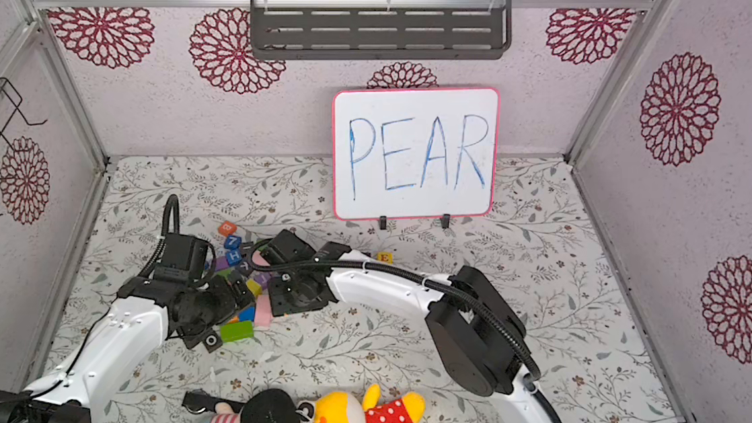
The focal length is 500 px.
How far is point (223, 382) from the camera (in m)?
0.888
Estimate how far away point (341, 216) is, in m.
1.087
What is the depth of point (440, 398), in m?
0.870
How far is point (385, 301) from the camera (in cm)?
64.4
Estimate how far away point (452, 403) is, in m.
0.863
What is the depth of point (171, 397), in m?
0.869
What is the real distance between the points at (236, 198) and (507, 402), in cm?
74.5
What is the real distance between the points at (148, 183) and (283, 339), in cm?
51.8
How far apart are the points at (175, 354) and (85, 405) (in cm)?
48.3
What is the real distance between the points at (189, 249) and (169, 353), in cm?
32.3
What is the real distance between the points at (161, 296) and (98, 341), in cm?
10.6
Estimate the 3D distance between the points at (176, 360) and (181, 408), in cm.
9.2
